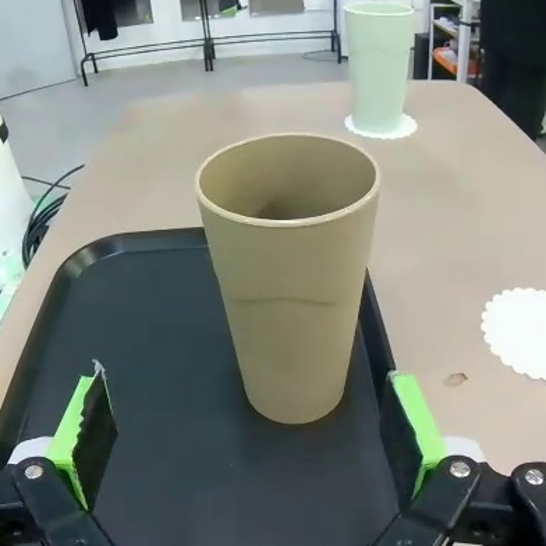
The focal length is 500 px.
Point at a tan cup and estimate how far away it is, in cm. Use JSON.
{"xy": [289, 276], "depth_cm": 21.5}
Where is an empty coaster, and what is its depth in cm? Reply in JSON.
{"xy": [539, 333], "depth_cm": 33.4}
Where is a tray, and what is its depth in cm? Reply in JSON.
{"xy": [167, 358], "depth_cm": 34.9}
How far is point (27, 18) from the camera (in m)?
3.481
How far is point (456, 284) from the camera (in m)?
0.389
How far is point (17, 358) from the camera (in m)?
0.358
